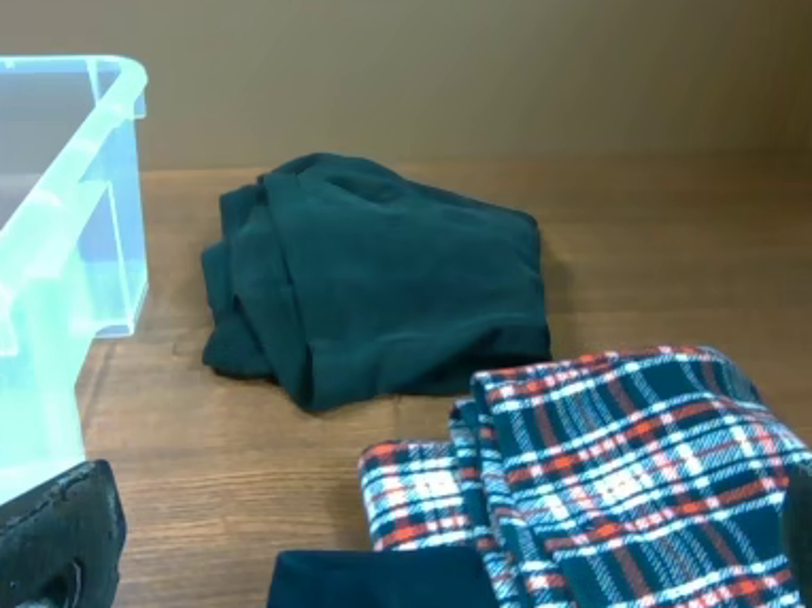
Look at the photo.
Question: Distance the end effector must still advance to draw even with the plaid garment @ column 619, row 453 in millimetres?
Answer: 152

Question: Are the gripper fingertips closer than 160 millimetres to the dark garment @ column 375, row 273? Reply YES or NO.
Answer: NO

Question: To grab the plaid garment @ column 619, row 453, do I steer left or right?
Answer: right

